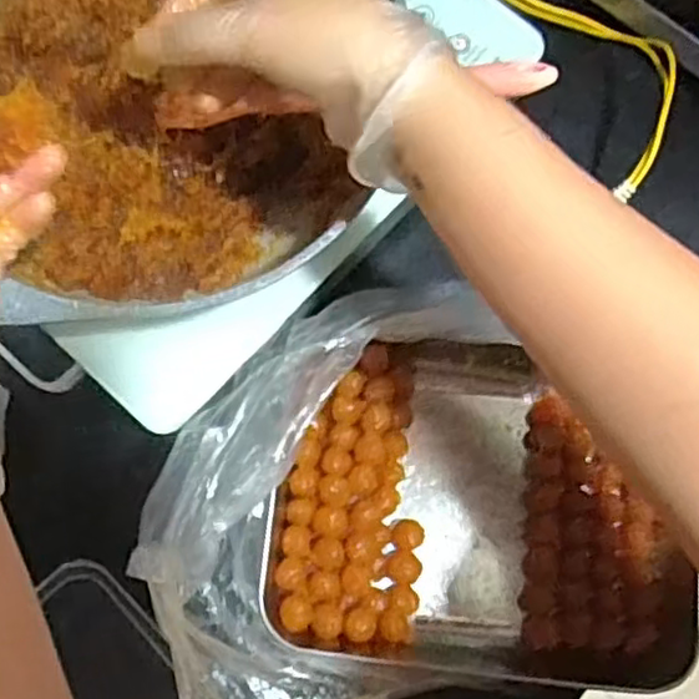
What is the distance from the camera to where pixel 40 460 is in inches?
20.93

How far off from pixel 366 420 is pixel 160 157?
7.90 inches

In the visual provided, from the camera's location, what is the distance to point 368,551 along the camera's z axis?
491mm

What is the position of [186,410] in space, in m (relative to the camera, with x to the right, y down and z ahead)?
(-0.097, 0.036, 0.483)

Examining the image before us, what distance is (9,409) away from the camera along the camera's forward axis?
1.727 feet

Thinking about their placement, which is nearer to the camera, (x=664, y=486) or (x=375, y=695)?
(x=664, y=486)

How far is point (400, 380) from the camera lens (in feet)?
1.73

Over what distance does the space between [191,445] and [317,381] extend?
79 millimetres

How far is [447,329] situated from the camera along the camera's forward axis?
466mm

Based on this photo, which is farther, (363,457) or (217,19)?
(363,457)

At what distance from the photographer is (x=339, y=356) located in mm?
458

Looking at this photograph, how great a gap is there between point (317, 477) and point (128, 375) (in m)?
0.13

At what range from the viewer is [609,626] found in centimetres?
48.3

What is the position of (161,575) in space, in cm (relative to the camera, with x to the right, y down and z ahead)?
(-9.5, 11.3, 40.6)

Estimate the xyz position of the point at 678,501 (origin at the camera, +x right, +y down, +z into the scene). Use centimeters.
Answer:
(12.6, 5.8, 30.7)

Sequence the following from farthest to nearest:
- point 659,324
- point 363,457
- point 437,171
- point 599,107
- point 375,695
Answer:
1. point 599,107
2. point 363,457
3. point 375,695
4. point 437,171
5. point 659,324

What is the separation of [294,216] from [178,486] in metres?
0.18

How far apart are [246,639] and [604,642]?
0.21m

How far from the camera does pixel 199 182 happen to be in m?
0.47

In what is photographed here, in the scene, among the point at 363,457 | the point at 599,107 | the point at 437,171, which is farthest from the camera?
the point at 599,107

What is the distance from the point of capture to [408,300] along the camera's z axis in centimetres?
47.0

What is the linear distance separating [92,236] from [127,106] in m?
0.08

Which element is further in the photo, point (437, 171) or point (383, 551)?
point (383, 551)
